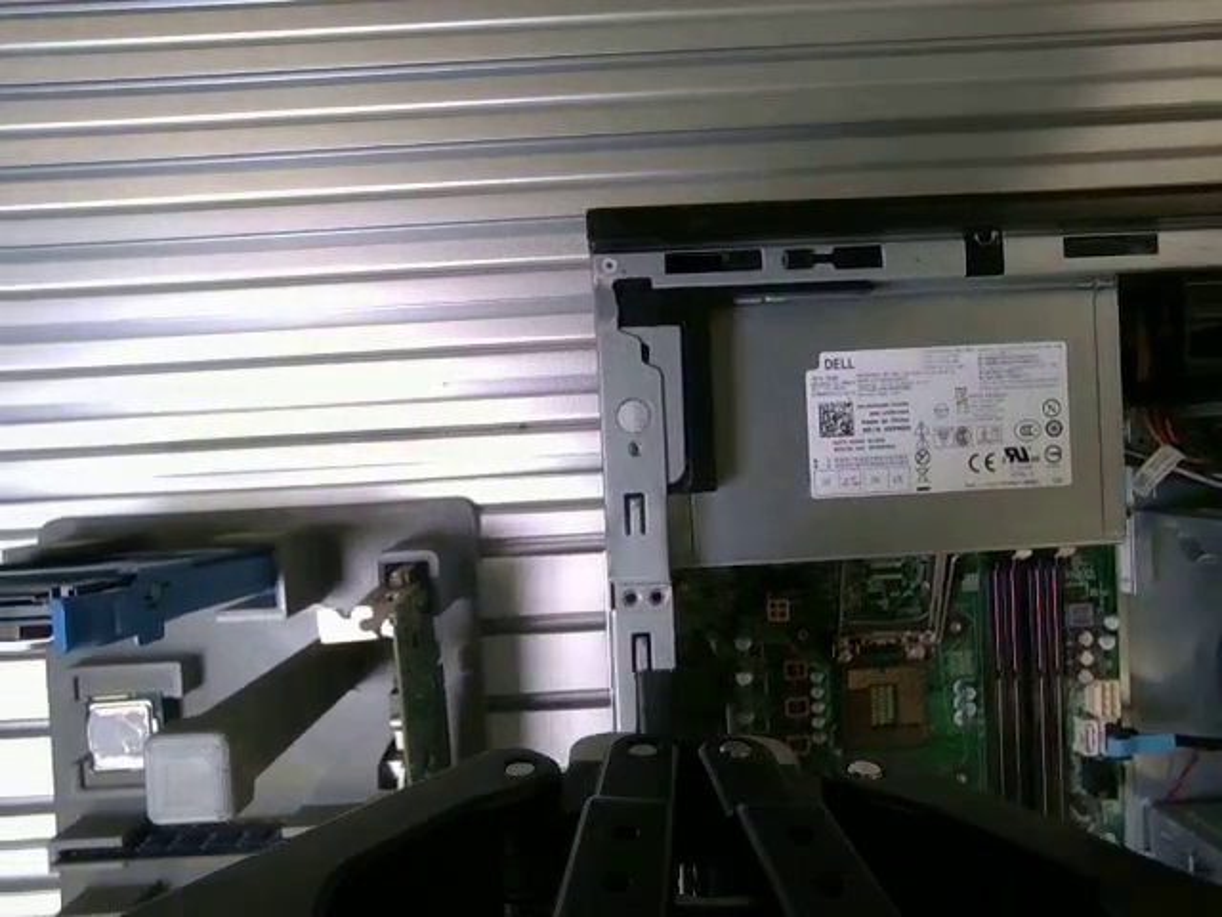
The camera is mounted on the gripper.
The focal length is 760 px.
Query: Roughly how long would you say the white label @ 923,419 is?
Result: 0.078 meters
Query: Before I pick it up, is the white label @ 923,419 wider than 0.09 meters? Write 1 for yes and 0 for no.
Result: 0
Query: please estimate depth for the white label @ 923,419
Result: 0.220 meters
